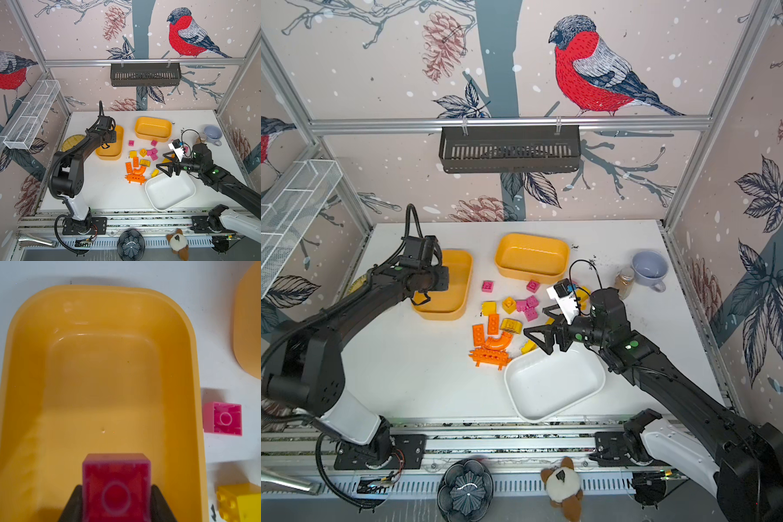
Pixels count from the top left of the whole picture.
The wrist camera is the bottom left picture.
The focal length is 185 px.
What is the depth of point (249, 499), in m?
0.18
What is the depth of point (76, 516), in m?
0.07
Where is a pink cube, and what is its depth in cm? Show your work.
Pixel: (116, 499)
Endpoints: (82, 498), (150, 497)
Size in the image = sqrt((150 - 82)^2 + (498 - 497)^2) = 68 px
Actual size: about 3.0 cm
Distance = focal length * actual size / size in the image = 185 * 3.0 / 68 = 8.2 cm
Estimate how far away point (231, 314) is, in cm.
24.3
